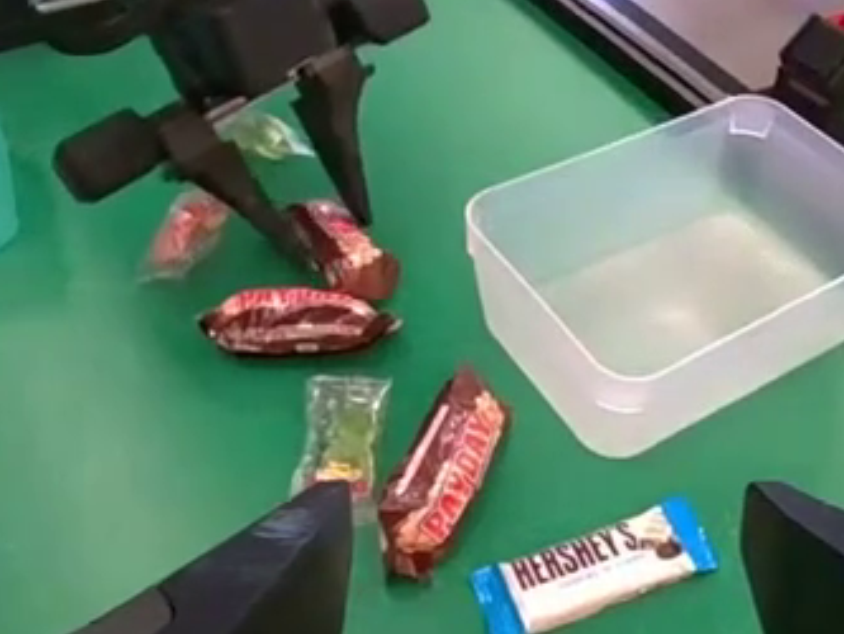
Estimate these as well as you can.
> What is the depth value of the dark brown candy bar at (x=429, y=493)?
Looks like 316 mm.
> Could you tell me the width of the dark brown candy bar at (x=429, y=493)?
It's about 30 mm across.
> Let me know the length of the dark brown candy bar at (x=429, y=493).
Estimated 86 mm.
